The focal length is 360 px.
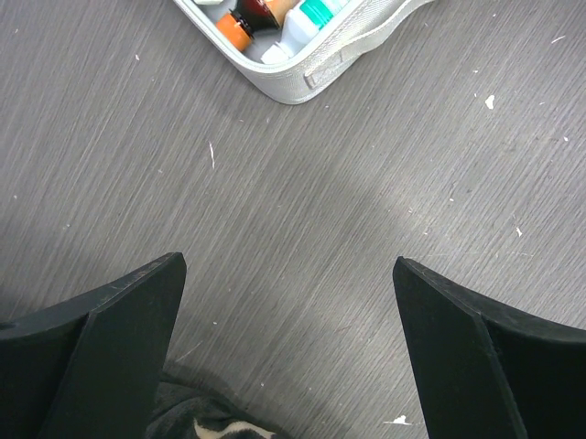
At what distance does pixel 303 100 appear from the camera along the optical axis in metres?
0.306

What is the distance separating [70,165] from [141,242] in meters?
0.113

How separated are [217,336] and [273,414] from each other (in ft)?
0.297

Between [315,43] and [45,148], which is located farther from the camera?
[45,148]

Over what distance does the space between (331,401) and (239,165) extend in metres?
0.231

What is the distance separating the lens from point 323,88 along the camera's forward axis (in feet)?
0.992

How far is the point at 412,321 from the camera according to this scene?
4.95 inches

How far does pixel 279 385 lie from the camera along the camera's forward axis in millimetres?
333

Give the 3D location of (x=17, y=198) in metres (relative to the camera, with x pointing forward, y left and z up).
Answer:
(0.382, 0.297, 0.024)

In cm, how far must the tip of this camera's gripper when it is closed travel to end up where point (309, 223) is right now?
17.2

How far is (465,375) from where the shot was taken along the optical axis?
0.088 meters

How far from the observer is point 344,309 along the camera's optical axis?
318 mm

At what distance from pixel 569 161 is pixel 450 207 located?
0.093m

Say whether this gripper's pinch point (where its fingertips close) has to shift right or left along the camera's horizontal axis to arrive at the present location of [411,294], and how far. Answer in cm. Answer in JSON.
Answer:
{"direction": "right", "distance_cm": 4.4}

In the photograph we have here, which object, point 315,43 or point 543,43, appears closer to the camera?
point 315,43

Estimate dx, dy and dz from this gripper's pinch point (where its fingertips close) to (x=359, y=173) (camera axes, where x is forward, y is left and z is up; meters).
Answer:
(0.159, -0.059, 0.058)

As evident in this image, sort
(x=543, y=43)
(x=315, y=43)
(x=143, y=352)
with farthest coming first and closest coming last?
(x=543, y=43) → (x=315, y=43) → (x=143, y=352)

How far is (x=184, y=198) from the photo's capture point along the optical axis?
34.3 centimetres

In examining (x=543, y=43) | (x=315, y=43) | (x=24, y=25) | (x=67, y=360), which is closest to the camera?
(x=67, y=360)

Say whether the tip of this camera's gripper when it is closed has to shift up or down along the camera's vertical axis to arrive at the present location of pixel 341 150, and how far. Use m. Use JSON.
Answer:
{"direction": "up", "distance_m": 0.078}

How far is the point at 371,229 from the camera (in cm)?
30.9

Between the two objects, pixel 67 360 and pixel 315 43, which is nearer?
pixel 67 360

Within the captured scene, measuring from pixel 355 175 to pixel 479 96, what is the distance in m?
0.116

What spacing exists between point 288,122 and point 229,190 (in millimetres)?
83

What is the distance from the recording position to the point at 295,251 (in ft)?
1.062

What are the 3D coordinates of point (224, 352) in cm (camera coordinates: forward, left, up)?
(34.3, 6.5, -12.6)

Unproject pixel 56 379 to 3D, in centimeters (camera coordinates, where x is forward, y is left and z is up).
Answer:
(6.8, 4.6, -3.1)
